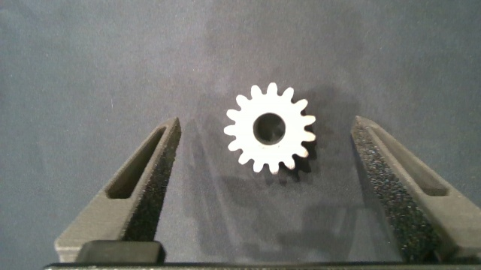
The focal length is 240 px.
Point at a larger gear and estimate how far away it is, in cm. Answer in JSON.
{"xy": [267, 142], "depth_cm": 11.5}
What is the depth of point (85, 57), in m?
0.152
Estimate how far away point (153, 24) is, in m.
0.144
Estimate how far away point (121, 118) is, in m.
0.150
